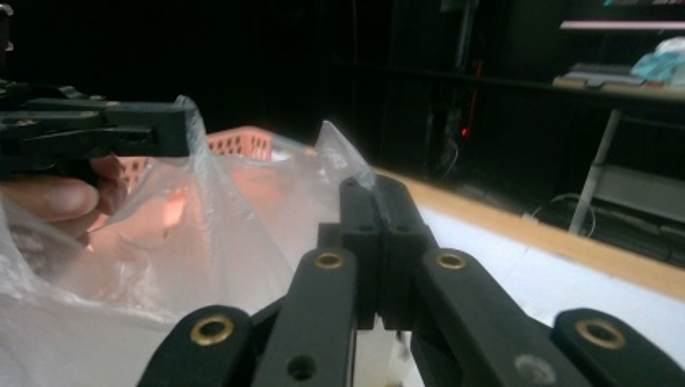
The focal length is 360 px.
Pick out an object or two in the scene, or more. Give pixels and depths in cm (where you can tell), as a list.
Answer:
- bag [159,244]
- basket [241,144]: 55.9 cm

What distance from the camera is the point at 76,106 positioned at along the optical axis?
175 mm

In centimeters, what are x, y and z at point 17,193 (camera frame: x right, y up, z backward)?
(-14.9, 0.0, -16.1)

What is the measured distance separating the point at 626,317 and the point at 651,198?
138.0 centimetres

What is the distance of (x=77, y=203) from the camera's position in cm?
17.4

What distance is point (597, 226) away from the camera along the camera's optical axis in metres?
1.52

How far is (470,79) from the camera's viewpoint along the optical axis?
105.3 cm

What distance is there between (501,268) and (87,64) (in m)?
1.02

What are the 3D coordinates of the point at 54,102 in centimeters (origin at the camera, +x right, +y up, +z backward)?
(-14.6, 4.6, -17.8)

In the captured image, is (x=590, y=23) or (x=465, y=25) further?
(x=465, y=25)

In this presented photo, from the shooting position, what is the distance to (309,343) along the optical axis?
0.166ft

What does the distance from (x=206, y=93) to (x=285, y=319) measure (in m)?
1.23

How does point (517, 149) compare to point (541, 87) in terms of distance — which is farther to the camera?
point (517, 149)

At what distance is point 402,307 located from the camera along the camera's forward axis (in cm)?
8.2

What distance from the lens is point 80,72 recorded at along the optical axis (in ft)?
2.84

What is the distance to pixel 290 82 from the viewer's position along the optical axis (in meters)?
1.43

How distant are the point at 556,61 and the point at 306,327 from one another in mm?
1954
